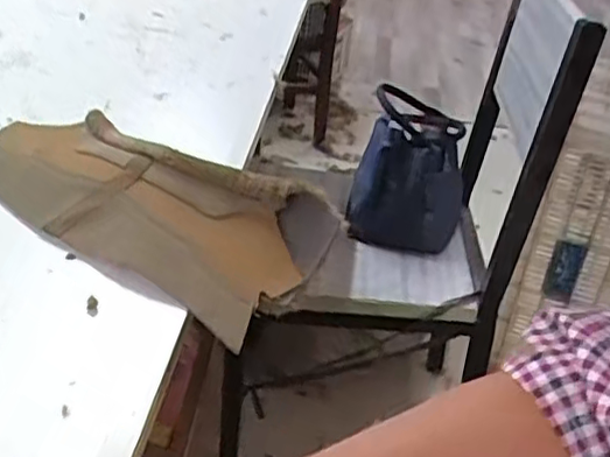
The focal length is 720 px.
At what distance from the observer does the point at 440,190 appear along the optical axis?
1.08 m

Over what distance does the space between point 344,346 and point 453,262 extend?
1.055 ft

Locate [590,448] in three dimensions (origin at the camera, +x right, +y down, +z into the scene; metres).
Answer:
(0.123, 0.094, 0.308)

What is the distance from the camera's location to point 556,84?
1.02 m

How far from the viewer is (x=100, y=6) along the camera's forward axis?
1.07 metres

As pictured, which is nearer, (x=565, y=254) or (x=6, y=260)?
(x=6, y=260)

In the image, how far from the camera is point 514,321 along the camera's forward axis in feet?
4.77

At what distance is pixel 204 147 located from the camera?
878 millimetres

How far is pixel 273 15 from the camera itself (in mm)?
1069

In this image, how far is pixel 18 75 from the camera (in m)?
0.83

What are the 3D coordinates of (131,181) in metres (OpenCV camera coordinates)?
(-0.142, -0.039, 0.589)

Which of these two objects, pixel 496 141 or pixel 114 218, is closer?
pixel 114 218

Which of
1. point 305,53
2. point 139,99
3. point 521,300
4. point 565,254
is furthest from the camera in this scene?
point 305,53

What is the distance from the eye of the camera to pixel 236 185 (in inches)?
22.85

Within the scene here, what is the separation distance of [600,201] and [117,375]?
1043 mm

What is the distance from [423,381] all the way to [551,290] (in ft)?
1.17

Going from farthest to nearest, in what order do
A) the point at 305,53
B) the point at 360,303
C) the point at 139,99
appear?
the point at 305,53
the point at 360,303
the point at 139,99

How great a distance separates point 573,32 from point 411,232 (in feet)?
1.21

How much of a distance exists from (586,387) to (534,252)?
1.09m

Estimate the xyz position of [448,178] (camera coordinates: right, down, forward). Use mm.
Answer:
(222, -77, 1111)

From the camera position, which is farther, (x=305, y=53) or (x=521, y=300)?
(x=305, y=53)

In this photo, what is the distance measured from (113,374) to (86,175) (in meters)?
0.23

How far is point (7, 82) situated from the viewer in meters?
0.81
